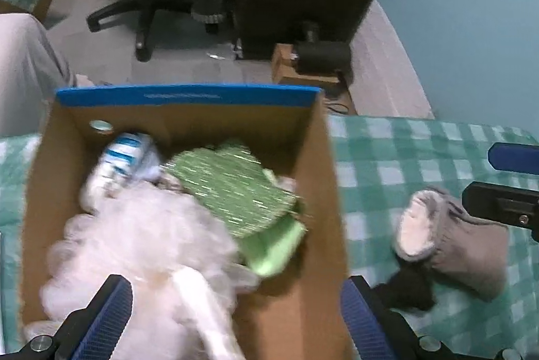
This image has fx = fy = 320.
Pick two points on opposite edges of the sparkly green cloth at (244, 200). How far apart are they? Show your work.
Actual size ≈ 12.1 cm
Endpoints: (202, 148), (291, 256)
Size in the image = √((291 − 202)² + (256 − 148)²) = 140 px
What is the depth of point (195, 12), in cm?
111.1
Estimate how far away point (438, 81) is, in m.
0.70
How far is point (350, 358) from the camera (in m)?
0.18
